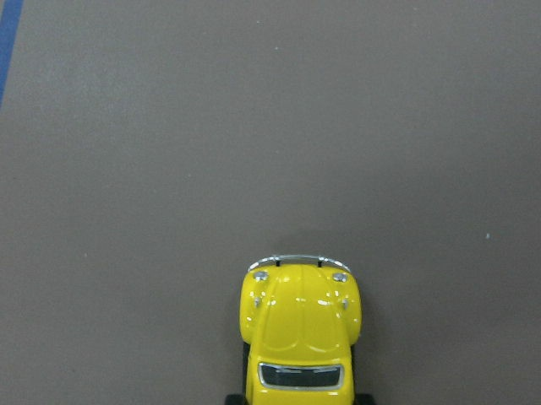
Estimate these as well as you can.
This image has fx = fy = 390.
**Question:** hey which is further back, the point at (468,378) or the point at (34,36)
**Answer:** point at (34,36)

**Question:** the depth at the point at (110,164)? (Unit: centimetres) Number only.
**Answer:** 19.0

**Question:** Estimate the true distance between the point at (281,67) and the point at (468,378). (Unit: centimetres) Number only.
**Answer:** 16.8

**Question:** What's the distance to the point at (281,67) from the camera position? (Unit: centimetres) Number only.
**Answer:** 19.7

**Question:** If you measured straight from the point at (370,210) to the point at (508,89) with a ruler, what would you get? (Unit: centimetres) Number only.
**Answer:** 9.3

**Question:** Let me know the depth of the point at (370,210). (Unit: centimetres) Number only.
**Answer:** 18.4

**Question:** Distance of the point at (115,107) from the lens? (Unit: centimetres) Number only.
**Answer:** 19.5

